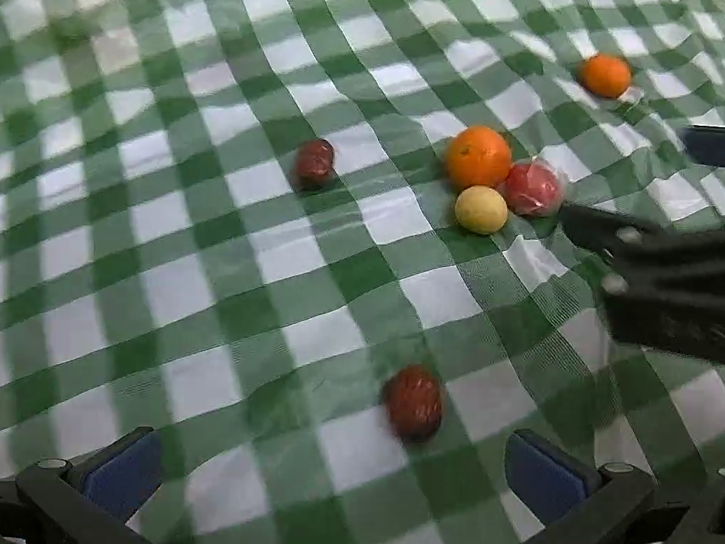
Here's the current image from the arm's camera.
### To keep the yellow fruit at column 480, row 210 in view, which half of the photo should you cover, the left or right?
left

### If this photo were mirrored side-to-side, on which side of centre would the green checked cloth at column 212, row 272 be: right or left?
right

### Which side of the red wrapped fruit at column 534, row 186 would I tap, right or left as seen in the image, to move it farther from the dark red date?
left

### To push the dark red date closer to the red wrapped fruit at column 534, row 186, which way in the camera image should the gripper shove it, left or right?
right

